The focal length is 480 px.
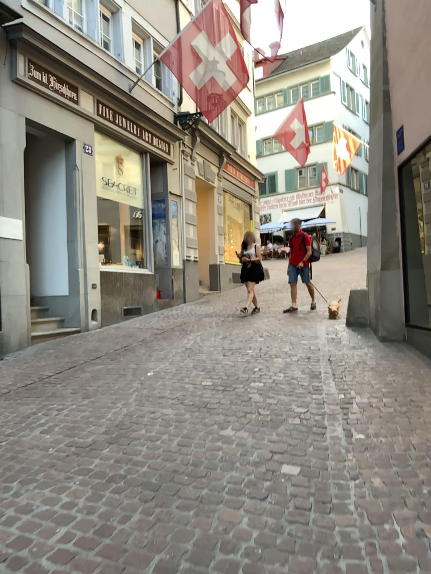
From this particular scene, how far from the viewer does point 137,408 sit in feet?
11.8

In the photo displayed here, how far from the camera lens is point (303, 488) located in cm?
243

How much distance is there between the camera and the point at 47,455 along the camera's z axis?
112 inches

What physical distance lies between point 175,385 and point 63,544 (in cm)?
218

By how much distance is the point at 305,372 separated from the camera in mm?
4438

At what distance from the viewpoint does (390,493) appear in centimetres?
236

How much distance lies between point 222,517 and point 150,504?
0.36 m

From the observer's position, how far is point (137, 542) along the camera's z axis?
2.00m

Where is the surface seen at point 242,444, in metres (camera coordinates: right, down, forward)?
(0.17, 1.01, 2.97)

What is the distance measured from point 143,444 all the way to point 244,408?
2.93ft

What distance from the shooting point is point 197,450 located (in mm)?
2877

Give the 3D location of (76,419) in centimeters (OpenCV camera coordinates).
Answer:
(-98, 99, 342)

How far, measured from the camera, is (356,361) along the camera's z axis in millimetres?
4707

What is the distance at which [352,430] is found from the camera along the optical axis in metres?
3.11

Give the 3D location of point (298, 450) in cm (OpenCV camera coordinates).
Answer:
(50, 101, 287)
